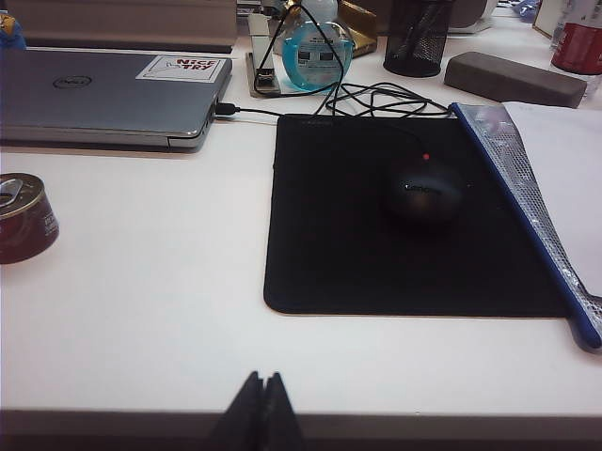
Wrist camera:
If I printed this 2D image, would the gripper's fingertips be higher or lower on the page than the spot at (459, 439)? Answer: higher
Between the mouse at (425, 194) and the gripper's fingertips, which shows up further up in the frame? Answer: the mouse at (425, 194)
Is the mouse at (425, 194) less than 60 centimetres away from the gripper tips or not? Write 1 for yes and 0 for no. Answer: 1
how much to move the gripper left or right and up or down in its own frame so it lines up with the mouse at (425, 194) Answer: 9.2 centimetres to the right / 6.4 centimetres down
